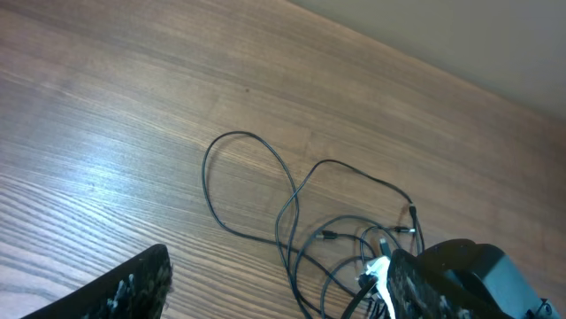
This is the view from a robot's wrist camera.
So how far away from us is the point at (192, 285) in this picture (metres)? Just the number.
0.355
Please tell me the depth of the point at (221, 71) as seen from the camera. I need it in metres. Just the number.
0.487
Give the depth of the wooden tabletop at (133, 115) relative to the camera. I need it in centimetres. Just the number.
41.8
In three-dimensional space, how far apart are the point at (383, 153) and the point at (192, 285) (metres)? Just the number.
0.369
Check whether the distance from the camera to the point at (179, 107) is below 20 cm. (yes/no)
No.
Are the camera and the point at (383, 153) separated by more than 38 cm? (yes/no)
Yes.
